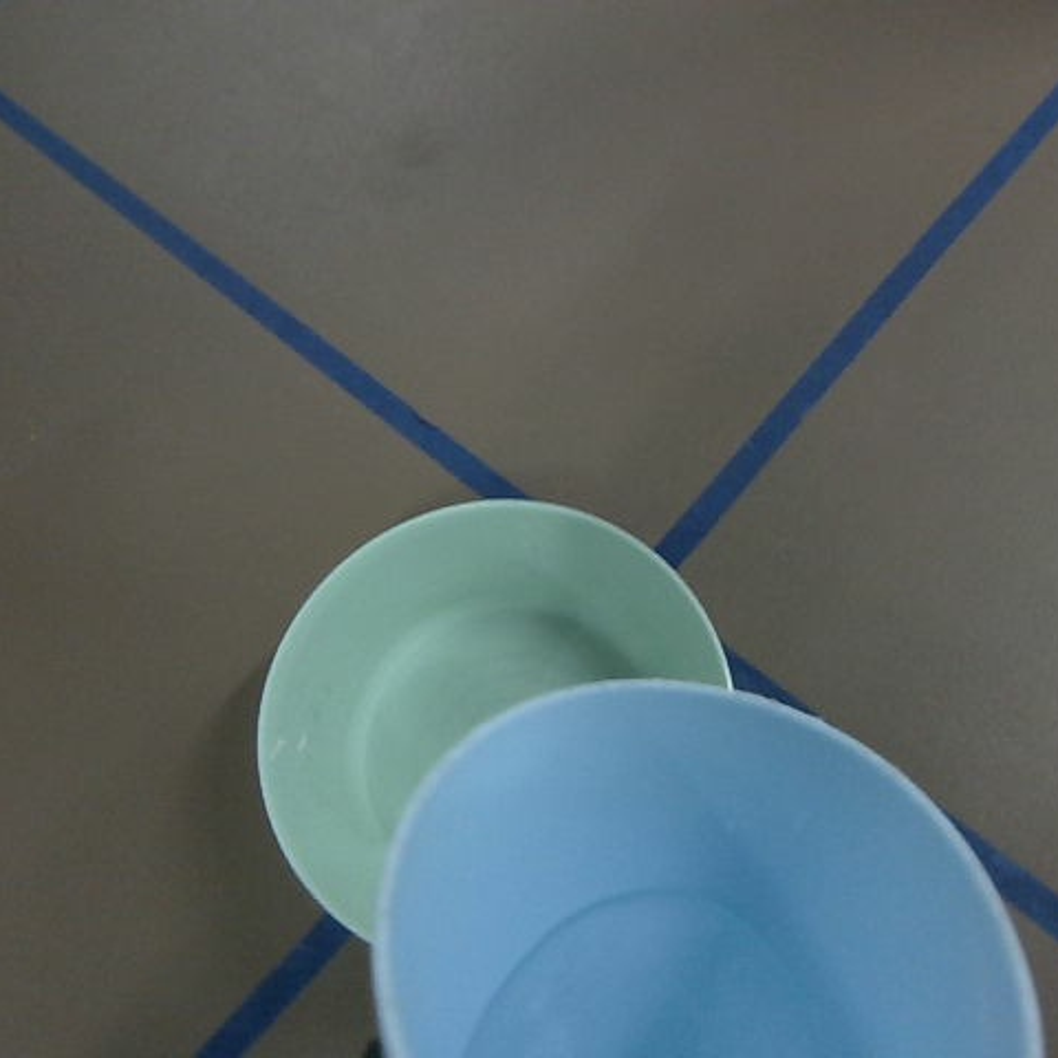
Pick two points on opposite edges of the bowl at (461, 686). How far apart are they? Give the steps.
Real size ≈ 11.7 cm
Opposite edges: (268, 813), (644, 547)
Size in pixels = √((644 − 268)² + (813 − 547)²) = 461 px
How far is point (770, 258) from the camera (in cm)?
36.2
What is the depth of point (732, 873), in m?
0.162
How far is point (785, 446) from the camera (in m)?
0.330
